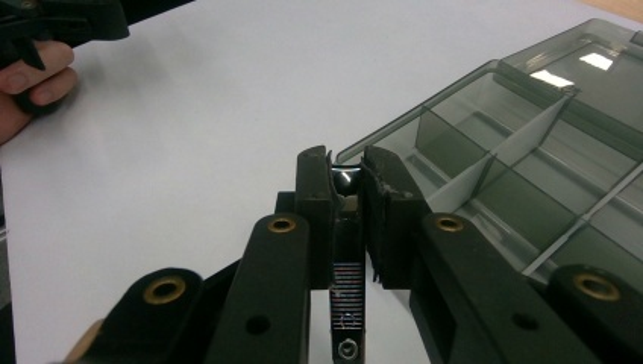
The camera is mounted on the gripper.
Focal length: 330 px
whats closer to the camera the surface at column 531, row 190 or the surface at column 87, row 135 The surface at column 531, row 190 is nearer.
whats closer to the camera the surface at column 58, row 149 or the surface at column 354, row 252 The surface at column 354, row 252 is nearer.
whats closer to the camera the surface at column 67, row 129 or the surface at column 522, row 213 The surface at column 522, row 213 is nearer.
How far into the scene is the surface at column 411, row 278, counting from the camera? The depth is 8.3 centimeters.
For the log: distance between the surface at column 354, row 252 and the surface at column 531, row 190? roughly 10.9 centimeters
